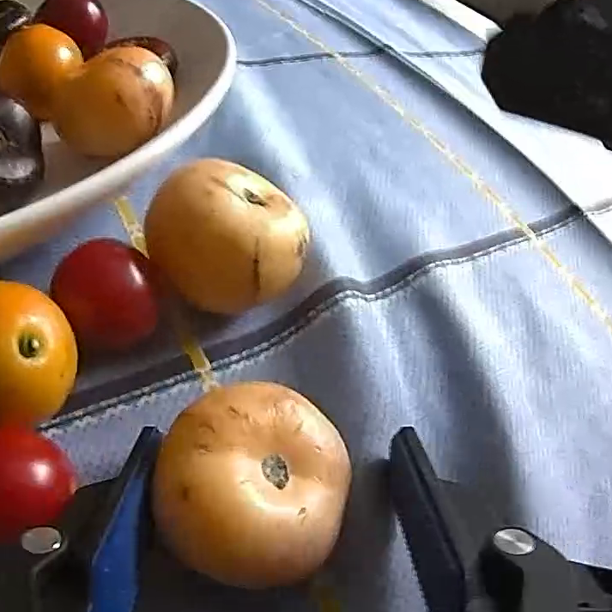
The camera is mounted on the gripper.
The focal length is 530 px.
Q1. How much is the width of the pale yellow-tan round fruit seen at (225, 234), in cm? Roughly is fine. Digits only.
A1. 4

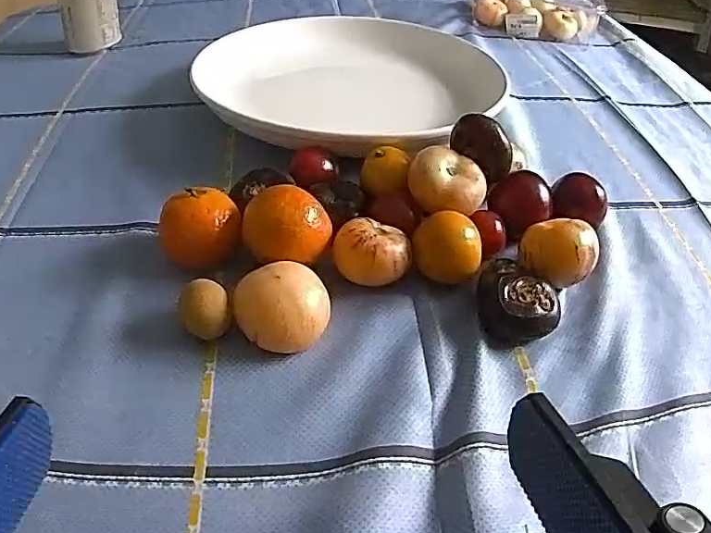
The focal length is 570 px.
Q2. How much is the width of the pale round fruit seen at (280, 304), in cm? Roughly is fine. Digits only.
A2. 4

